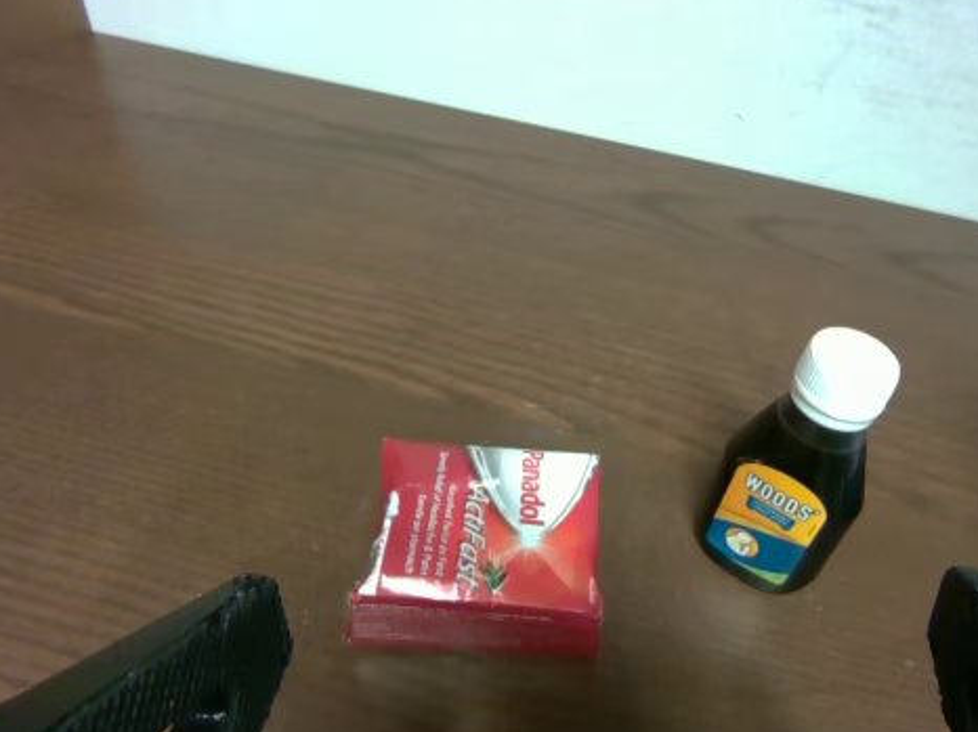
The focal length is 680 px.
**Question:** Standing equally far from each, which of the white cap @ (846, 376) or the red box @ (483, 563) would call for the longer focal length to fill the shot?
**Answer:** The white cap.

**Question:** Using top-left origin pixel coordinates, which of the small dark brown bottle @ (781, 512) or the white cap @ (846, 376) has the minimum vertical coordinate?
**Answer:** The white cap.

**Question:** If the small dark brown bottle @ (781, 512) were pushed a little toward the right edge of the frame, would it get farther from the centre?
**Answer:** Yes.

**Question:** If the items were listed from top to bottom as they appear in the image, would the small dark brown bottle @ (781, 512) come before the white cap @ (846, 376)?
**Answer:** No.

